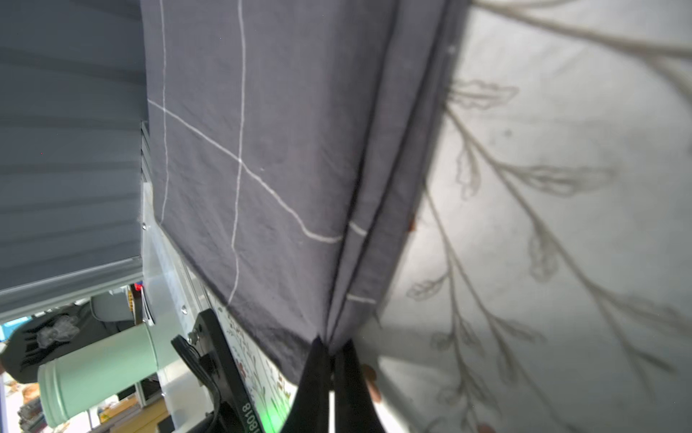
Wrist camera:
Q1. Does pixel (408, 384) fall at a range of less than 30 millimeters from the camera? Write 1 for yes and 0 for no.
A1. 0

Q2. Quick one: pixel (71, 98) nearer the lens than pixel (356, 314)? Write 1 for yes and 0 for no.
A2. 0

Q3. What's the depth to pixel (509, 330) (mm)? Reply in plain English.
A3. Depth: 52 millimeters.

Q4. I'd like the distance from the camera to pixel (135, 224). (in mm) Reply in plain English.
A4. Its depth is about 372 millimeters.

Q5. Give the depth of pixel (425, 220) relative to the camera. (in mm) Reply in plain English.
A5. I'd say 60 millimeters.

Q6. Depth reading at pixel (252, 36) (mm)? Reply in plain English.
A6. Somewhere near 75 millimeters.

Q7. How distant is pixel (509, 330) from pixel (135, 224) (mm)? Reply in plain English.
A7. ~472 millimeters

